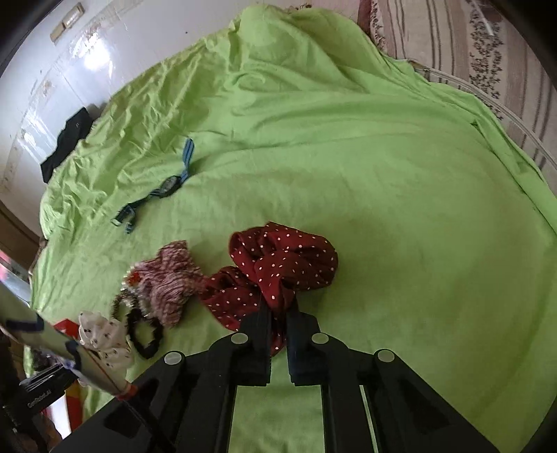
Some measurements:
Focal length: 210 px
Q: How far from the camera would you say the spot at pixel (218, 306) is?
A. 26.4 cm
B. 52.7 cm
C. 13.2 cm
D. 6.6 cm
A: C.
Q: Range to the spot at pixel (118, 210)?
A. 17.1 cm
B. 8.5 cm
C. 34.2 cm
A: C.
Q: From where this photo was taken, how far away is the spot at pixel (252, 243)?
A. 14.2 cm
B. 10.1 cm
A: A.
